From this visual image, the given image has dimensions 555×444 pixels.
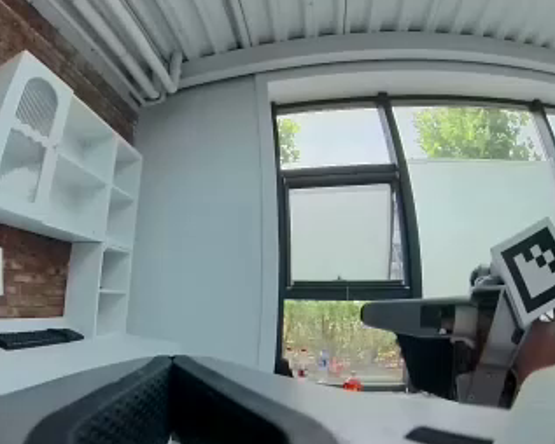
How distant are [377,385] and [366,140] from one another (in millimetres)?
1757

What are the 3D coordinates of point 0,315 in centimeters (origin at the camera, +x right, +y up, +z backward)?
(-115.7, -43.5, -68.8)

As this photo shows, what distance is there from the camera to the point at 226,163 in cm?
181.1

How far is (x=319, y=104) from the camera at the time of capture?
225.5 centimetres

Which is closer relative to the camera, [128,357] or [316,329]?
[128,357]

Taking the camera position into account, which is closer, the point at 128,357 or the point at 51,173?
the point at 51,173

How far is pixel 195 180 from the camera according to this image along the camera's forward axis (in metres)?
1.77

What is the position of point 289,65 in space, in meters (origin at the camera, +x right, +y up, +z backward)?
(0.160, 1.184, -1.957)

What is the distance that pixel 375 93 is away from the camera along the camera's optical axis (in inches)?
87.79

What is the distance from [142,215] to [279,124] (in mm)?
1353

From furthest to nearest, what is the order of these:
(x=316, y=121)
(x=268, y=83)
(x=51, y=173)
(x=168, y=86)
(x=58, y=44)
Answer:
(x=316, y=121) > (x=268, y=83) > (x=168, y=86) > (x=58, y=44) > (x=51, y=173)

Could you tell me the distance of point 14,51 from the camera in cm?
74.8

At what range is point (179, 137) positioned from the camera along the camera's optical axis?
1.88 metres

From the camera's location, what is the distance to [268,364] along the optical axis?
1480 millimetres

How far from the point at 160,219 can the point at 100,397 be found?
5.834 feet

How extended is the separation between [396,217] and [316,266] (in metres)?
0.70

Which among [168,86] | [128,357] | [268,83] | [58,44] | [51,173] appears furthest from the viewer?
[268,83]

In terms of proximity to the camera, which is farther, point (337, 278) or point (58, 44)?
point (337, 278)

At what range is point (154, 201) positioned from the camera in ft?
5.62

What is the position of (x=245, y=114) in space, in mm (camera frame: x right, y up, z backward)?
(-198, 803, -1933)

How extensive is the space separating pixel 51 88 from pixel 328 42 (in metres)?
1.92

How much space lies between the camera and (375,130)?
2.20 m

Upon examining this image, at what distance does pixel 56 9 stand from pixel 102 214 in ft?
4.11
